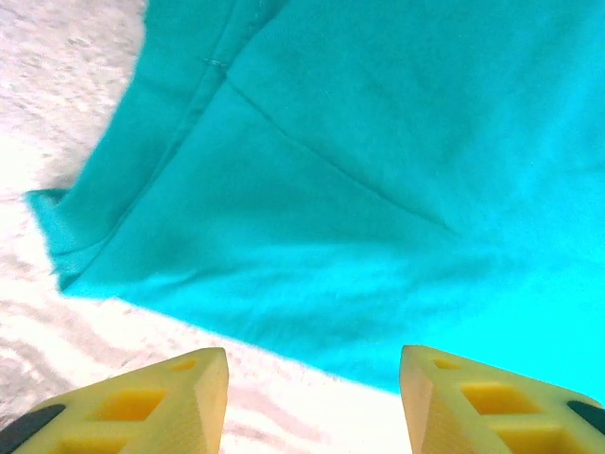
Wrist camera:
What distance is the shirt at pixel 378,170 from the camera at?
approx. 10.3 cm
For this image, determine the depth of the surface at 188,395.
approx. 6.7 cm
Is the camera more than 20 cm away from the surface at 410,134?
no
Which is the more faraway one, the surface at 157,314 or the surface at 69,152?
the surface at 157,314
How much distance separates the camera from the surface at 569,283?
approx. 12.0 cm
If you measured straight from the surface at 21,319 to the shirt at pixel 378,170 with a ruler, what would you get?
approx. 13.1 cm
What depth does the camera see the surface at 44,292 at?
approx. 12.3 cm
